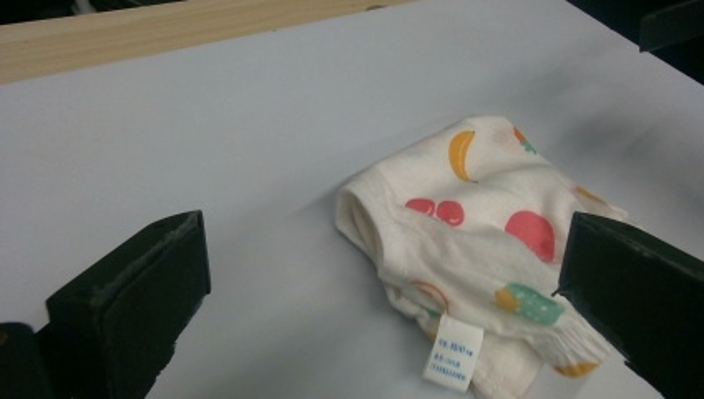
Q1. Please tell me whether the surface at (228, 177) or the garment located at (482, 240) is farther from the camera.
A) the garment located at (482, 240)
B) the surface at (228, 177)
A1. B

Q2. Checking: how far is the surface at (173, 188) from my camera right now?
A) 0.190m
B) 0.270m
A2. A

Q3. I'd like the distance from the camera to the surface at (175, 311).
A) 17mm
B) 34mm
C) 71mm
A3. C

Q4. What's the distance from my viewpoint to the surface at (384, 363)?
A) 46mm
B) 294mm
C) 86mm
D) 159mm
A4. D

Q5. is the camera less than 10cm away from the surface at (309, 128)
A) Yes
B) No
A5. B

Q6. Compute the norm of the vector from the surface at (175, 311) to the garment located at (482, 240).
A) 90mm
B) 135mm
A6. B

